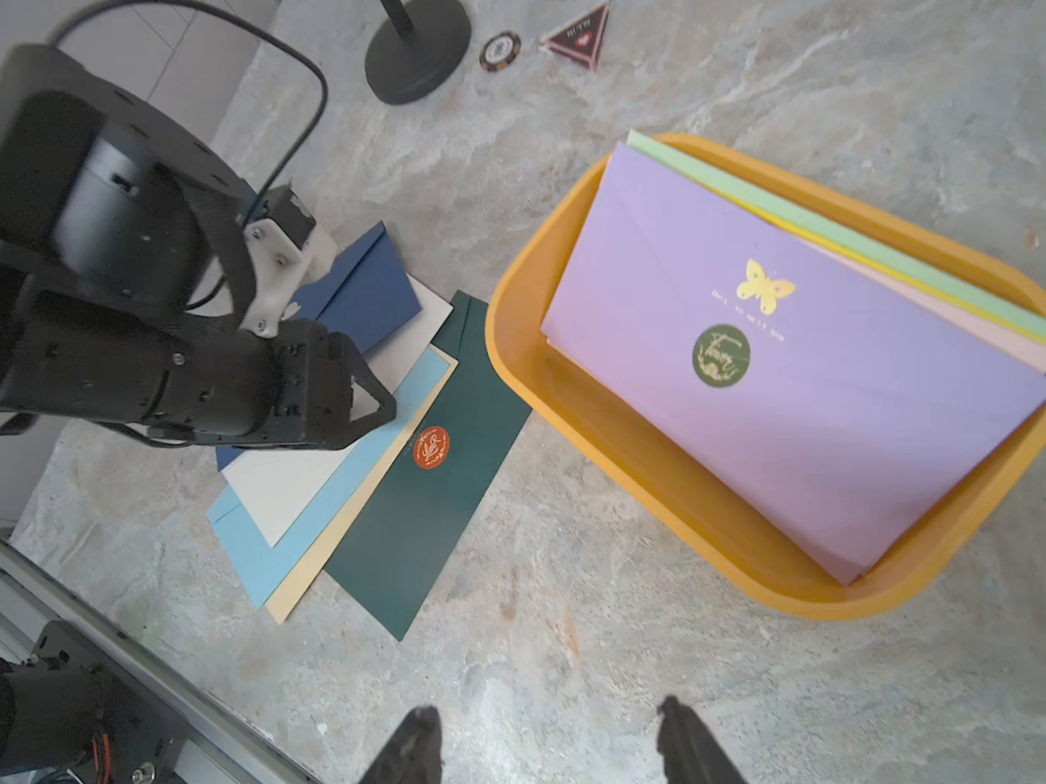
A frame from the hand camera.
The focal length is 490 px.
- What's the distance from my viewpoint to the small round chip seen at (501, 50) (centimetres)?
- It's roughly 46.3 cm from the lens.
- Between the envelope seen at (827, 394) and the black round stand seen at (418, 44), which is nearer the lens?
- The nearer one is the envelope.
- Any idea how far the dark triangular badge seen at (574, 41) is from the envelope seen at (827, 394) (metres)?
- I get 0.390 m.
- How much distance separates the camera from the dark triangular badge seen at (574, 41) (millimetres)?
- That's 432 mm.
